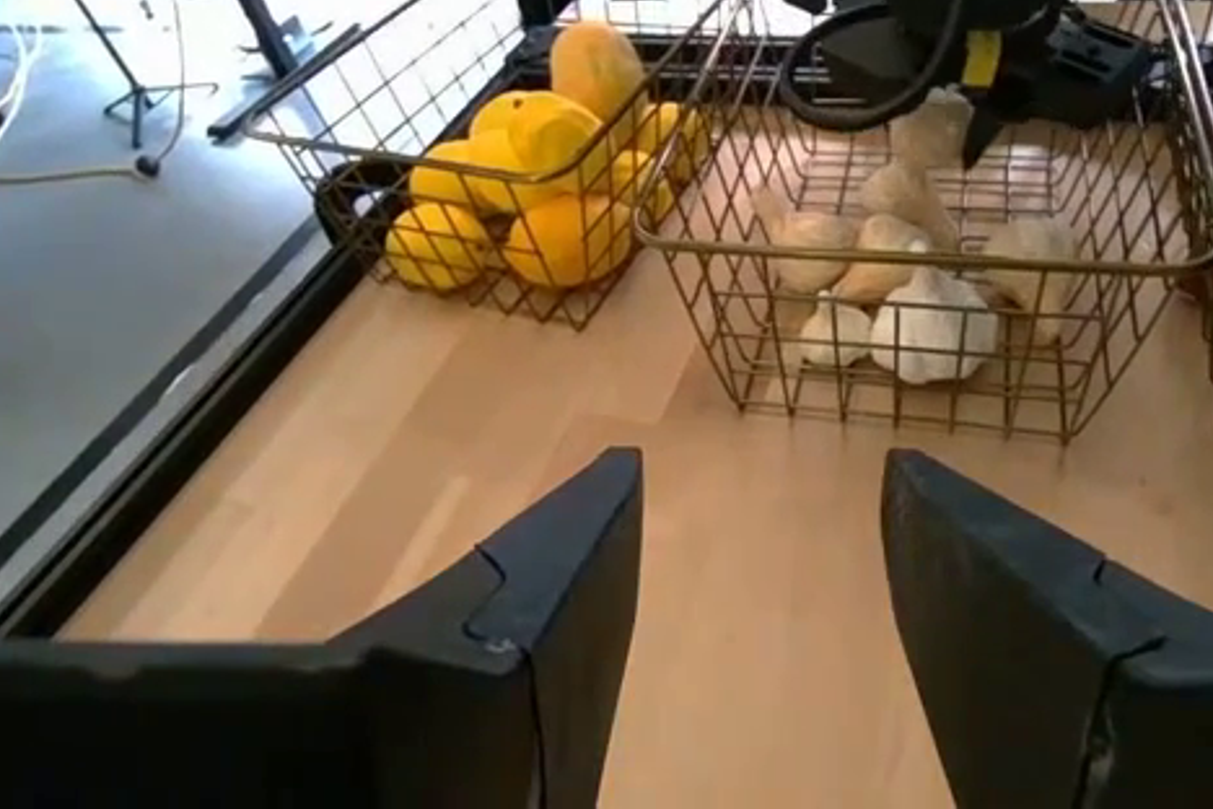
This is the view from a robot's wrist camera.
Which is the far one, the lemon seen at (x=436, y=242) or the garlic bulb seen at (x=916, y=356)? -> the lemon
How wide should I open the fingers to get around the lemon seen at (x=436, y=242)? -> approx. 64 millimetres
